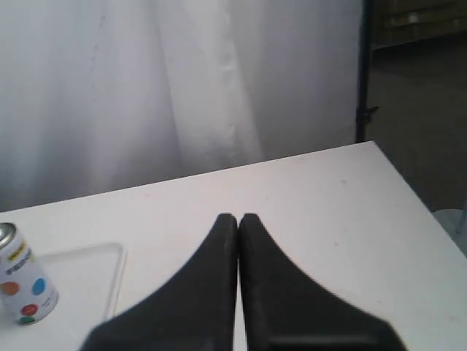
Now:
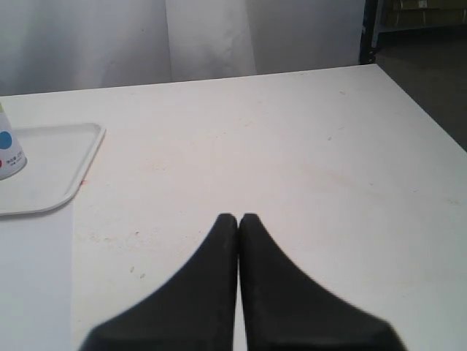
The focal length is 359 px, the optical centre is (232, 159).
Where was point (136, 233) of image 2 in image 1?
out of view
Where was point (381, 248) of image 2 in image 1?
out of view
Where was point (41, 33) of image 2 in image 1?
[54, 139]
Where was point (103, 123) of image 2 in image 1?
[124, 238]
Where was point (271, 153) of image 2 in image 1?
hidden
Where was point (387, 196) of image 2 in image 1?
[398, 317]
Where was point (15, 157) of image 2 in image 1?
[49, 298]
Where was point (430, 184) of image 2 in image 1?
[436, 299]
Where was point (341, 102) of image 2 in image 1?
[343, 193]
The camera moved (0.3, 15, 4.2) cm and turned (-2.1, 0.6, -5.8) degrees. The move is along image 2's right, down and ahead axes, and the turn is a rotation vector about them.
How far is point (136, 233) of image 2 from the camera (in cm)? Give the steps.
In image 1: out of view, so can't triangulate
Estimated depth ≈ 37.2 cm
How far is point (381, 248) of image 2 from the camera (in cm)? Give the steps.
In image 1: out of view, so can't triangulate
Estimated depth ≈ 33.7 cm
